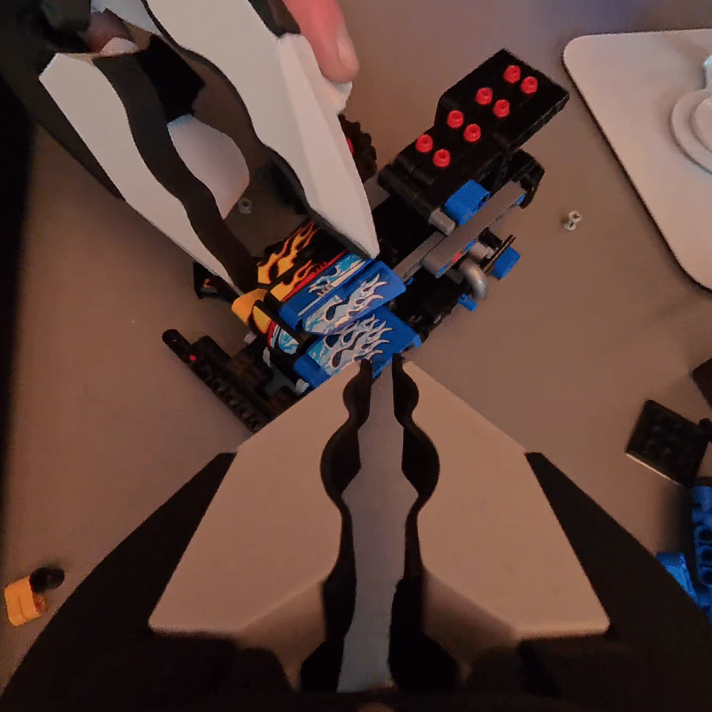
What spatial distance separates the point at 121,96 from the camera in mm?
162

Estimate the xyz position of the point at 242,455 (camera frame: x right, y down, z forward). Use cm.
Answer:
(-2.2, 2.1, 9.3)

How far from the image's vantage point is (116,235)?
10.03 inches

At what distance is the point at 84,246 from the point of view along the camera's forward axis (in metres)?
0.250

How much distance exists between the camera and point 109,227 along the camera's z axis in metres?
0.257

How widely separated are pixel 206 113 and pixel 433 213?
200 millimetres

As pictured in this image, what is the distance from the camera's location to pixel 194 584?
0.218ft

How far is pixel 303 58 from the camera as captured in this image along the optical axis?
144 mm

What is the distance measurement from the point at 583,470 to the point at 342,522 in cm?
16.6

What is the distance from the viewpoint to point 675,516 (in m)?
0.193

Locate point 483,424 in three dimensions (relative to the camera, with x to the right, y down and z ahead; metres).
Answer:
(0.028, 0.016, 0.101)

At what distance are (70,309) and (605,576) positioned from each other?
245mm

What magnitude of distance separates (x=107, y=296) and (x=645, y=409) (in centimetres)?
26.4

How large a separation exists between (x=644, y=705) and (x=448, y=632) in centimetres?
2.7

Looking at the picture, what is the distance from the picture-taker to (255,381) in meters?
0.198

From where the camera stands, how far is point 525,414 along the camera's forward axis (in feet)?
0.706

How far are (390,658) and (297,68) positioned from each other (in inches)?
7.74

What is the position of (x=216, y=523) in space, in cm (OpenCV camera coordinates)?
(-2.3, 2.9, 7.7)
